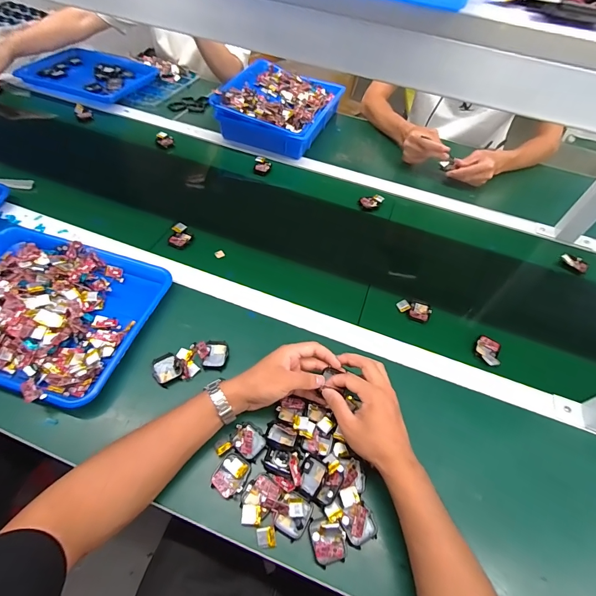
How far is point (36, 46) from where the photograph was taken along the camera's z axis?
0.94m

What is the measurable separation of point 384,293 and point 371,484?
311mm

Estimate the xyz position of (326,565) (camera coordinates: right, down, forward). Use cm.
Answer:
(3.2, 29.7, 37.8)

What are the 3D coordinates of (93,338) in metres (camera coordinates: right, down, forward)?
(-0.301, 0.059, 0.501)

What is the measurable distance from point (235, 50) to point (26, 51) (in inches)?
21.96

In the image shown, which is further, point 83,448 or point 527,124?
point 527,124

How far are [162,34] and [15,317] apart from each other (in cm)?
102.5

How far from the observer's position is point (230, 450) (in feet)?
1.44

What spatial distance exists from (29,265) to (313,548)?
1.959 ft

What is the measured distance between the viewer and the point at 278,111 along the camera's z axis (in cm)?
83.0

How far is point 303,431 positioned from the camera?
446 mm

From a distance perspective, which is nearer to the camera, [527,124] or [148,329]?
[148,329]

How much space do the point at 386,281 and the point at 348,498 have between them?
0.85 metres

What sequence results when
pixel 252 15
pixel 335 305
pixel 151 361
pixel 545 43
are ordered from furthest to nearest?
pixel 335 305 > pixel 151 361 > pixel 252 15 > pixel 545 43

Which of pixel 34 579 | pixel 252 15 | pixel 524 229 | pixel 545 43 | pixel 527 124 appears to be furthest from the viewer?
pixel 527 124

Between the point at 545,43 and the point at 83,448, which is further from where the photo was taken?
the point at 83,448

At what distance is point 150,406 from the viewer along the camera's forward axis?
471mm

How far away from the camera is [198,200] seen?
1294 millimetres

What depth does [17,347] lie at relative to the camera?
0.47 metres

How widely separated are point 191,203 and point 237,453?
1.08 metres

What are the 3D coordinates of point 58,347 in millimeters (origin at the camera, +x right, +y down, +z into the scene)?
(-343, 70, 488)

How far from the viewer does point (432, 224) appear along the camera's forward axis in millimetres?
769

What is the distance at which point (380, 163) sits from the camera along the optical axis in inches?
34.65
